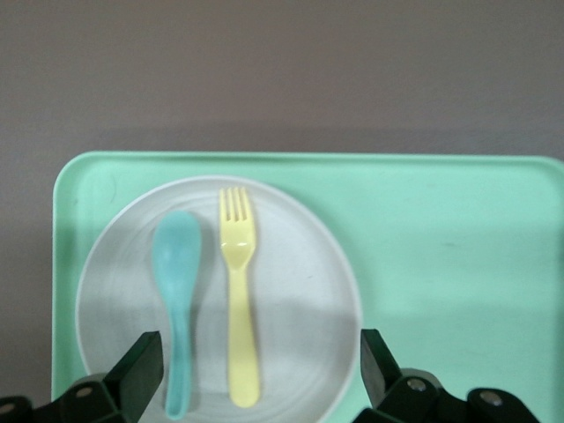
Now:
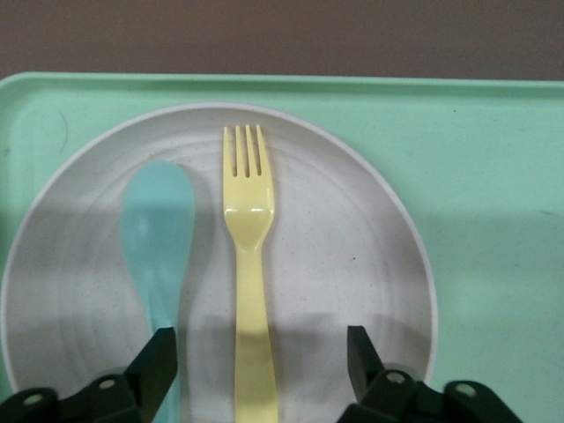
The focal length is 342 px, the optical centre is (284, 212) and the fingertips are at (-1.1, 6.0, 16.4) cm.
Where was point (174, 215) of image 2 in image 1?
[187, 247]
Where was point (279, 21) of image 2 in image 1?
[261, 112]
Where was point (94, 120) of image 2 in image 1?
[134, 180]
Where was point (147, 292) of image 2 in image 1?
[168, 298]
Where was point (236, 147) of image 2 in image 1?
[228, 201]
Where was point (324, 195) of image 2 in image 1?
[289, 233]
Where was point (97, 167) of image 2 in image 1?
[136, 215]
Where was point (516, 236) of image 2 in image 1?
[428, 260]
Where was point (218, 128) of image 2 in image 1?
[217, 188]
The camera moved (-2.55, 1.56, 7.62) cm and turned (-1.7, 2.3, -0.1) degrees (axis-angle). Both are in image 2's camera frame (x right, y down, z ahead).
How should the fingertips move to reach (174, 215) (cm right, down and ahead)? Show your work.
Match in image 1: (187, 247)
Lens distortion: small
With the camera's turn undone = (187, 247) rotated by (1.7, -2.3, 0.1) degrees = (172, 237)
Disparity in y = 237 − 215 = 22 px
Pixels from centre = 237 − 212 = 25 px
Depth = (focal length × move down − pixels from centre × move ahead) ÷ disparity = (342 × 1.56 − 25 × 7.62) ÷ 22 = (533.52 − 190.5) ÷ 22 = 343.02 ÷ 22 = 15.6 cm
Right of the camera = (x − centre x) × depth ÷ focal length = (174 − 284) × 15.6 ÷ 342 = -5.0 cm
Down from the camera = (y − centre y) × depth ÷ focal length = (215 − 212) × 15.6 ÷ 342 = 0.1 cm
From the fingertips = (right, down, depth) − fingertips = (-5.0, 0.1, 15.6) − (-1.1, 6.0, 16.4) = (-3.9, -5.9, -0.8) cm
Between the fingers? no
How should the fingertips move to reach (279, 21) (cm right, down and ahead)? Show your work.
Match in image 1: (261, 112)
Lens distortion: small
With the camera's turn undone = (261, 112) rotated by (1.7, -2.3, 0.1) degrees = (247, 100)
Disparity in y = 100 − 21 = 79 px
Pixels from centre = 100 − 212 = -112 px
Depth = (focal length × move down − pixels from centre × move ahead) ÷ disparity = (342 × 1.56 − (-112) × 7.62) ÷ 79 = (533.52 − (-853.44)) ÷ 79 = 1386.96 ÷ 79 = 17.6 cm
Right of the camera = (x − centre x) × depth ÷ focal length = (279 − 284) × 17.6 ÷ 342 = -0.3 cm
Down from the camera = (y − centre y) × depth ÷ focal length = (21 − 212) × 17.6 ÷ 342 = -9.8 cm
From the fingertips = (right, down, depth) − fingertips = (-0.3, -9.8, 17.6) − (-1.1, 6.0, 16.4) = (0.8, -15.8, 1.2) cm
Between the fingers? no
